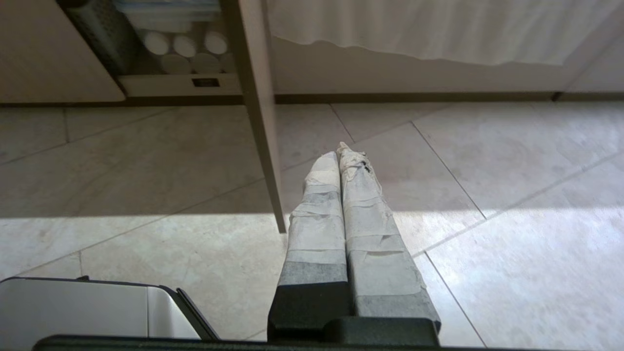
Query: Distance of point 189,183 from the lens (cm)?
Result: about 82.2 centimetres
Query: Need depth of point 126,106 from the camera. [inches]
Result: about 37.3 inches
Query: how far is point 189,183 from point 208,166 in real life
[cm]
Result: about 6.6 centimetres
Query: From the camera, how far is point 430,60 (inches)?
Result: about 31.6 inches
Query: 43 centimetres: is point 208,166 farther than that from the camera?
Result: yes
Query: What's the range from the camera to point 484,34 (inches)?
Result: about 28.7 inches
